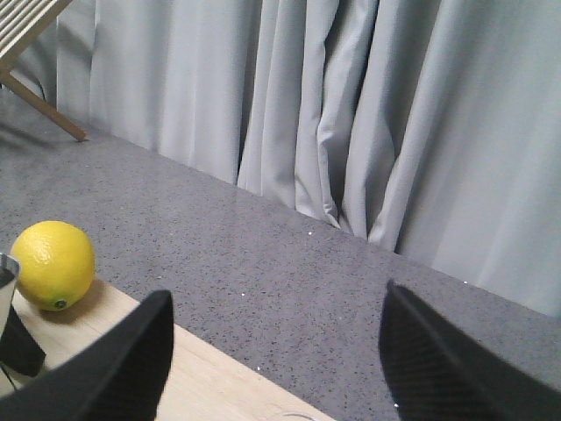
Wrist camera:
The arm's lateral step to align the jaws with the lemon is 0.185 metres left.
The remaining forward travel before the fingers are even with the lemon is 0.220 metres.
